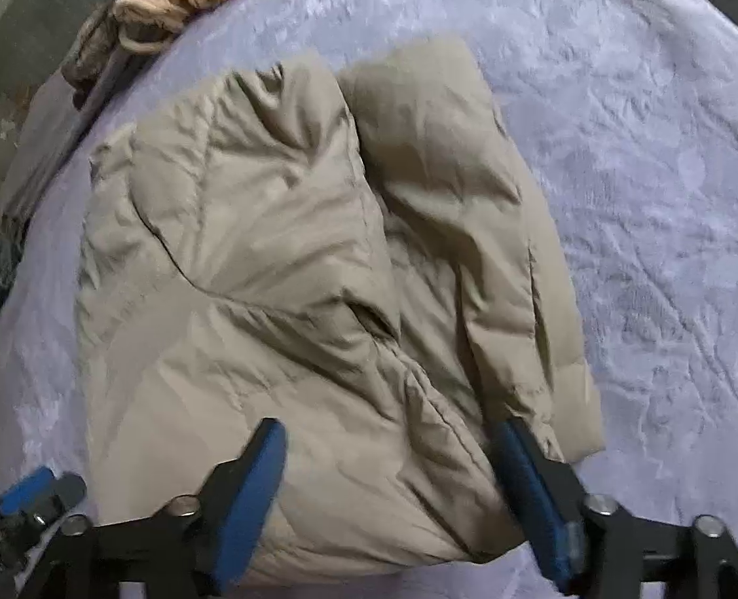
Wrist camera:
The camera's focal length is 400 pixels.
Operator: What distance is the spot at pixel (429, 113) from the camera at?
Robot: The spot at pixel (429, 113) sits about 18.4 centimeters away.
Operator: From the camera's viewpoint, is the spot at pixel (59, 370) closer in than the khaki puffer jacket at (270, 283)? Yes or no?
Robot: no
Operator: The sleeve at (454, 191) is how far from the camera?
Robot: Estimated at 18.4 centimeters.
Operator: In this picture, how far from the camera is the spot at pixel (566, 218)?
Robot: Roughly 21.1 centimeters from the viewpoint.
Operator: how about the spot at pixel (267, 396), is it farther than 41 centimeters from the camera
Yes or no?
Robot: no
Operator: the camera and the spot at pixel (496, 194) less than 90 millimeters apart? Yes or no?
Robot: no
